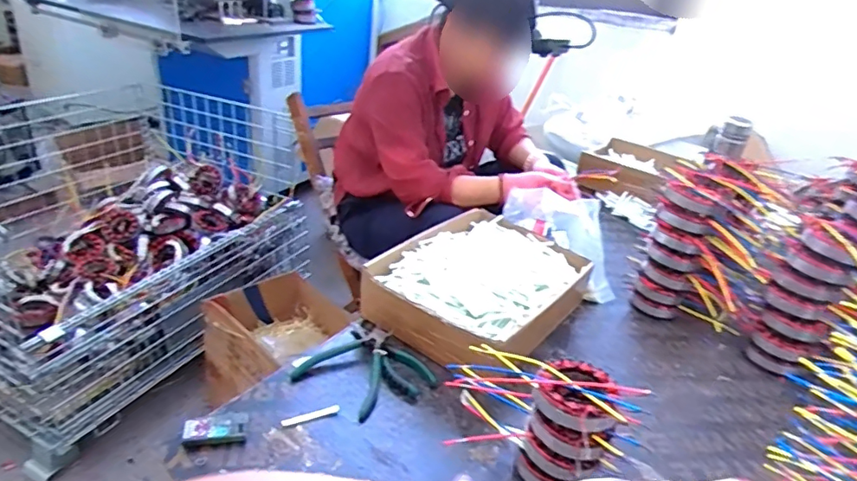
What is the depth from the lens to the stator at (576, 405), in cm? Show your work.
Edges: (533, 389), (607, 389)
Physical size parallel to the image plane ~ 7.8 cm
Size in the image = 607 - 533 = 74 px
Focal length ~ 540 px
Depth = focal length * physical size / size in the image = 540 * 7.8 / 74 = 56.9 cm
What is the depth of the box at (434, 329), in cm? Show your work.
Edges: (360, 284), (587, 284)
Physical size parallel to the image plane ~ 35.7 cm
Size in the image = 587 - 360 = 227 px
Depth = focal length * physical size / size in the image = 540 * 35.7 / 227 = 84.9 cm
